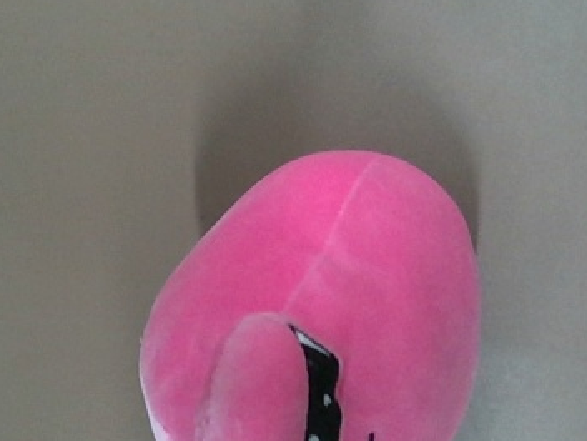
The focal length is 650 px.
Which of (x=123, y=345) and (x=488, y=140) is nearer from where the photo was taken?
(x=488, y=140)

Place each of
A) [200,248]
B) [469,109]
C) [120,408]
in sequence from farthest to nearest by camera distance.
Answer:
[120,408] > [469,109] > [200,248]

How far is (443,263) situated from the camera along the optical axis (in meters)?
0.261

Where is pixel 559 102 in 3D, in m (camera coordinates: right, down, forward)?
(0.126, -0.055, 0.305)

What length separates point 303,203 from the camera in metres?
0.260

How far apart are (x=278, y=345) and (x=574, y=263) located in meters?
0.206

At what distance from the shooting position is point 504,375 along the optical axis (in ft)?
1.134

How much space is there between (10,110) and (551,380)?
34.4cm

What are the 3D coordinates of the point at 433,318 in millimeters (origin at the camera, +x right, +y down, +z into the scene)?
(54, 38, 246)

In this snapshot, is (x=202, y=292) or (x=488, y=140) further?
(x=488, y=140)

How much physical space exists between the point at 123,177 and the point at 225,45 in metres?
0.097

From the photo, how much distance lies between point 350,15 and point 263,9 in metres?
0.044

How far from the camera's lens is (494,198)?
0.325m

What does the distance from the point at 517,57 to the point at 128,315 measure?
267mm

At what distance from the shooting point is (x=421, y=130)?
0.326 metres

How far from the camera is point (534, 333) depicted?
33.5 centimetres

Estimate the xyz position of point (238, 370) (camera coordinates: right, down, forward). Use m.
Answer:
(-0.015, 0.040, 0.169)

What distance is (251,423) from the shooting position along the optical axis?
0.534 feet

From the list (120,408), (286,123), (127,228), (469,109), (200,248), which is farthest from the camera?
(120,408)

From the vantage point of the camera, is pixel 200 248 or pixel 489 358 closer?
pixel 200 248

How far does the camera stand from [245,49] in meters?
0.341

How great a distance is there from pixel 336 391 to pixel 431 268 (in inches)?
2.81

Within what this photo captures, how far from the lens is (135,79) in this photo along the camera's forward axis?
362mm
